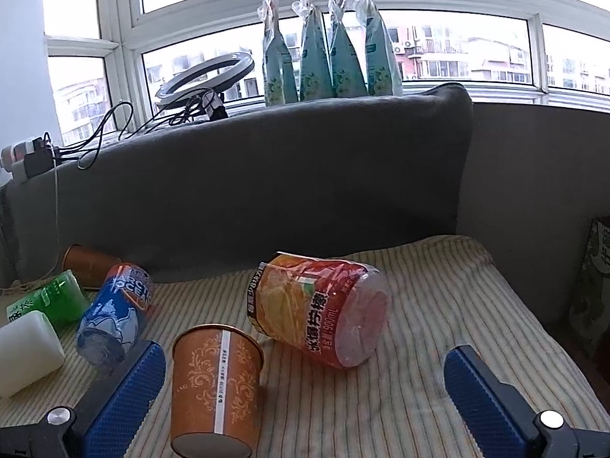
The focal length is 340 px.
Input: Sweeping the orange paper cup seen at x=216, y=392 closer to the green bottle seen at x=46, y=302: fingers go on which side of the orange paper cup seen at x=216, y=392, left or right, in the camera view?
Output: Right
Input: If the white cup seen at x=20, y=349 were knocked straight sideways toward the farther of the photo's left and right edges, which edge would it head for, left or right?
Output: Right
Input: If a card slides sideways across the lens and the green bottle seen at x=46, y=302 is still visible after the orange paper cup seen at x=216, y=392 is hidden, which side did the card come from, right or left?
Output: Right
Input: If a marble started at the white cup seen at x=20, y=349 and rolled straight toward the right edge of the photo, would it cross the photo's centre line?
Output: Yes
